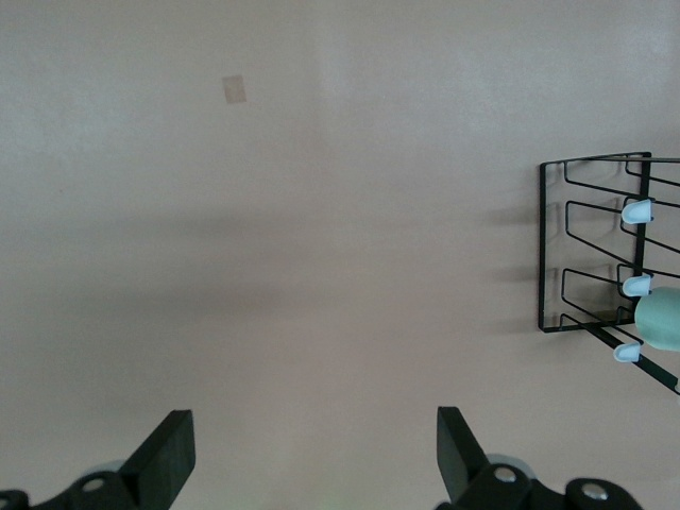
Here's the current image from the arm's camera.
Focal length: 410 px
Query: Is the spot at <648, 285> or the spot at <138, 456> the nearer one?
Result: the spot at <138, 456>
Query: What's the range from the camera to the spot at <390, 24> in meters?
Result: ~0.461 metres
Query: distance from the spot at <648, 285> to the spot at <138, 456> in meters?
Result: ~0.439 metres
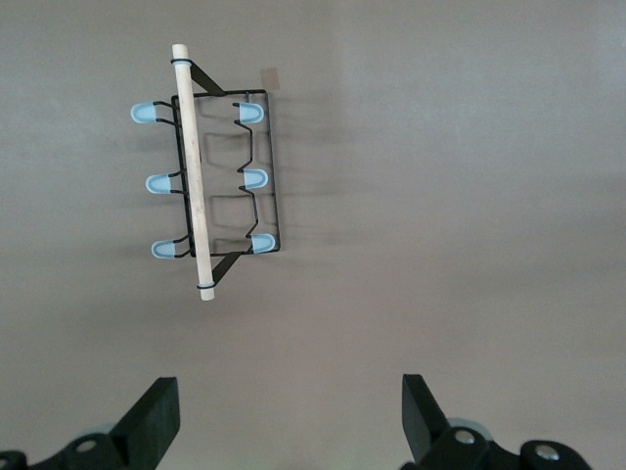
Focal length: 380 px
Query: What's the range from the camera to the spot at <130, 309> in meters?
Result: ~0.573 metres
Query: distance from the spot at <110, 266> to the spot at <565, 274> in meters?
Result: ~0.690 metres
